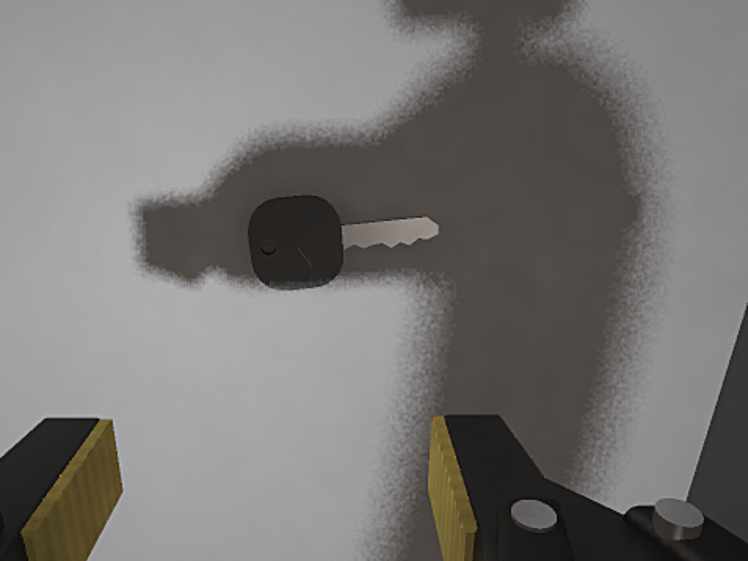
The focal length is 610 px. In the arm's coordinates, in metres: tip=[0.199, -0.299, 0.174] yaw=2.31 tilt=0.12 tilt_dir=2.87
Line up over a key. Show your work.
Key: at (317, 240)
Spot straight below the gripper: (273, 306)
Offset right in the picture ~ 0.011 m
Offset up in the picture ~ 0.018 m
Picture right, in the arm's axes = (cos(yaw), sin(yaw)) = (cos(2.31), sin(2.31)) = (-0.674, 0.739)
Picture up, in the arm's axes = (-sin(yaw), cos(yaw)) = (-0.739, -0.674)
Move = offset right * picture right + offset up * picture up = 0.011 * (-0.674, 0.739) + 0.018 * (-0.739, -0.674) = (-0.021, -0.004) m
New position = tip + move = (0.199, -0.299) + (-0.021, -0.004) = (0.178, -0.303) m
Length of the move = sqrt((-0.021)**2 + (-0.004)**2) = 0.021 m
Lined up before moving (within 0.02 m)? 0.021 >= 0.02, so no
